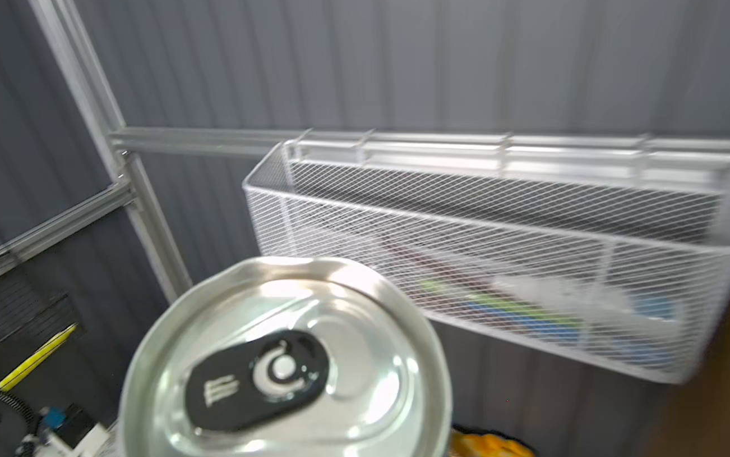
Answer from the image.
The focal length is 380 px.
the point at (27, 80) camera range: 537 mm
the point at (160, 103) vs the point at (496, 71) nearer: the point at (496, 71)
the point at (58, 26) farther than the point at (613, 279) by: 272 mm
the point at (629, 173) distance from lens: 337 mm
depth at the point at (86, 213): 621 mm
